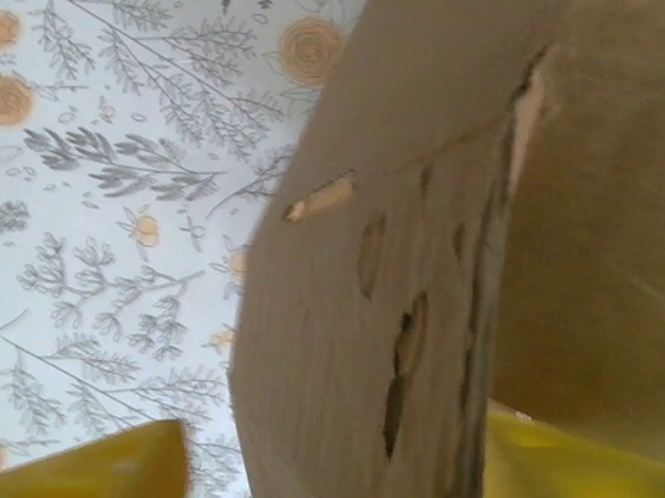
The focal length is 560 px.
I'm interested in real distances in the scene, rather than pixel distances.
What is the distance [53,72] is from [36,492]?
0.294 metres

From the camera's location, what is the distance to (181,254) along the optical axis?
0.321 m

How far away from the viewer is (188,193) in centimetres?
32.0

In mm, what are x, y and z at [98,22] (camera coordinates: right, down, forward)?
(-132, -128, 308)

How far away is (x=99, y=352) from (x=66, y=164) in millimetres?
109

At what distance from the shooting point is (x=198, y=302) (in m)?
0.323

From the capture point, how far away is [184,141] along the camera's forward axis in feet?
1.043

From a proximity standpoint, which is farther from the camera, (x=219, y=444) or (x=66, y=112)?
(x=219, y=444)

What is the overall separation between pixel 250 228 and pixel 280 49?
0.348 ft

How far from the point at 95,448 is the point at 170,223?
0.251 meters

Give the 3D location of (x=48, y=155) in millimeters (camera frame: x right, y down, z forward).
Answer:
(-160, -53, 308)

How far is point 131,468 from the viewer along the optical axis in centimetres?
7.4

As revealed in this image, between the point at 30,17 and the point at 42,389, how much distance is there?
0.210 m

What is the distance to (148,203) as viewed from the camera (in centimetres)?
31.7

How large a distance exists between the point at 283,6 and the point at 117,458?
0.299 metres

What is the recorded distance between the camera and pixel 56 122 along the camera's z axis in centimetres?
30.8

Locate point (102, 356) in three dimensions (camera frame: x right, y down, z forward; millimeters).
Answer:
(-132, 62, 317)

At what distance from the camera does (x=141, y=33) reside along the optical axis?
1.023 feet

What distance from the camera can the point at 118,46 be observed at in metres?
0.310
